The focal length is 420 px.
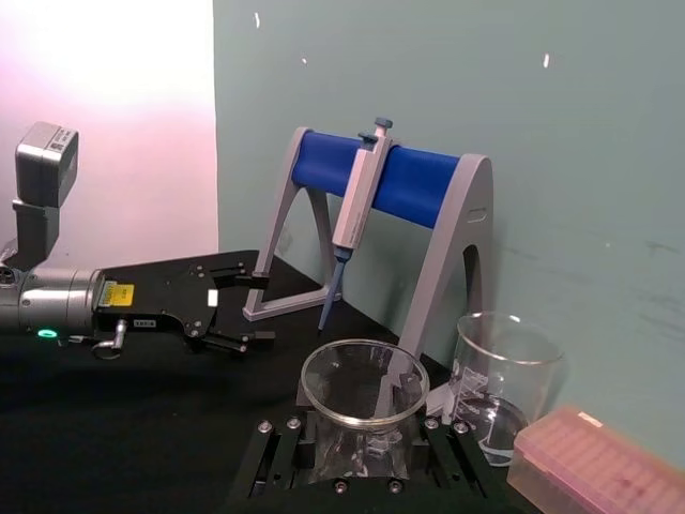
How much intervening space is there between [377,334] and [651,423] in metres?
0.328

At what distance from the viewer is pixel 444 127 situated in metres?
0.493

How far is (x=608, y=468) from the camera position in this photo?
331 mm

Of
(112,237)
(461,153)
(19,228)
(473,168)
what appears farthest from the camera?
(112,237)

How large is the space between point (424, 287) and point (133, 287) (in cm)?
25.9

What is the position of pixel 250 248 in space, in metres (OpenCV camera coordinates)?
(-0.208, -0.019, 0.988)

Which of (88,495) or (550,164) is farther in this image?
(550,164)

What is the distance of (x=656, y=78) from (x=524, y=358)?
0.259 meters

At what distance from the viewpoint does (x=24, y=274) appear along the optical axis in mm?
326

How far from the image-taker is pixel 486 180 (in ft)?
1.211

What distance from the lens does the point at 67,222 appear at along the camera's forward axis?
3.123 feet

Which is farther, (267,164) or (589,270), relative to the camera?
(267,164)

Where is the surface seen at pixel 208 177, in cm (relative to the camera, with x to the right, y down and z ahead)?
(-33.8, -20.6, 108.3)

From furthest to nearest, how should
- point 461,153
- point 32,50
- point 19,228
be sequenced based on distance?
point 32,50, point 461,153, point 19,228

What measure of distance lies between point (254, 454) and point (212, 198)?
1041 millimetres

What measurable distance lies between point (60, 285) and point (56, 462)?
0.151 meters

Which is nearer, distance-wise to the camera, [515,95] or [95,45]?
[515,95]

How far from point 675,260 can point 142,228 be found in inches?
40.89

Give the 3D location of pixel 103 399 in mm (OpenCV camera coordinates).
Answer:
(-240, 145, 425)

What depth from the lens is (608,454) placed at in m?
0.345

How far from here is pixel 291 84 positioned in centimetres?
74.5

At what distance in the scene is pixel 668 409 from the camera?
0.348 metres

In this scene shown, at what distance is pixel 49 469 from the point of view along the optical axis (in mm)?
344
